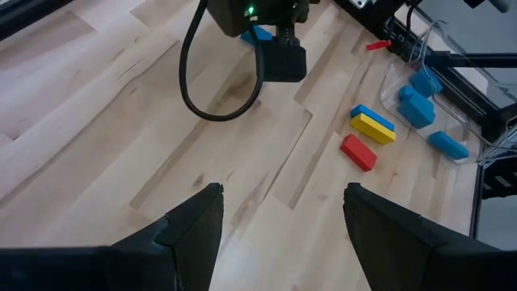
Q: Sideways adjustment for the yellow block at 365,124?
A: Right by 16.5 cm
Q: What is the depth gap between the gripper fingertips and the red block at 354,149, along the approach direction only?
A: ~29.9 cm
Q: Along the gripper's pointing direction, how far is the fingertip plane from the yellow block at 365,124?
A: ~33.1 cm
